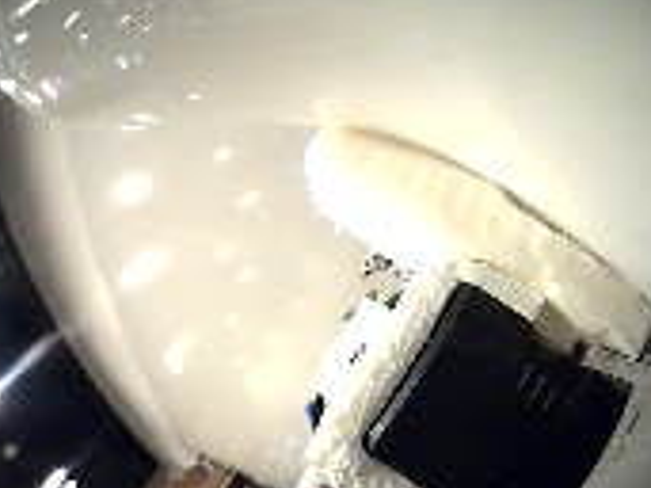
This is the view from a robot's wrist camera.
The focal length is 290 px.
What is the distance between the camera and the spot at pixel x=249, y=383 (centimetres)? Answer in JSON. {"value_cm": 106.6}
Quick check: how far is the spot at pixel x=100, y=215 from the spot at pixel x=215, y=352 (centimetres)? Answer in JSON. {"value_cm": 73.2}
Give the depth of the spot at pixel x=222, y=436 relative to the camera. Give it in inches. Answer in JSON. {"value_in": 62.3}
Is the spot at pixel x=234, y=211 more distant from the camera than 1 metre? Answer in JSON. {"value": false}
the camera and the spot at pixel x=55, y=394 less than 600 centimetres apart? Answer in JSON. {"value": true}
